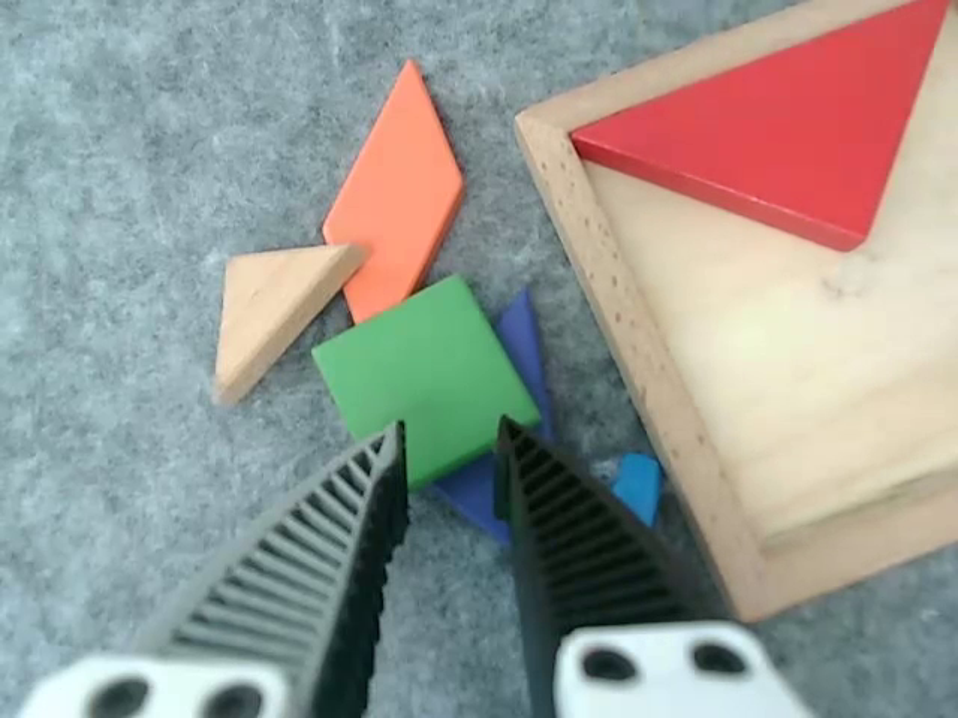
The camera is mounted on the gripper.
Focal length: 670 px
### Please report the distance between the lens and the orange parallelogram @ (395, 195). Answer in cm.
15.7

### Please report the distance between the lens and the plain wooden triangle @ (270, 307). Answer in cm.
15.3

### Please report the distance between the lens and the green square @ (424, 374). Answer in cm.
13.7

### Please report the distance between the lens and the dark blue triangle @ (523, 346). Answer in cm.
14.7

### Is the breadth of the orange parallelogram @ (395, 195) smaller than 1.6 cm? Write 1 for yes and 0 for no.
0

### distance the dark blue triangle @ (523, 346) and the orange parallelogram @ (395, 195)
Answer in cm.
4.7

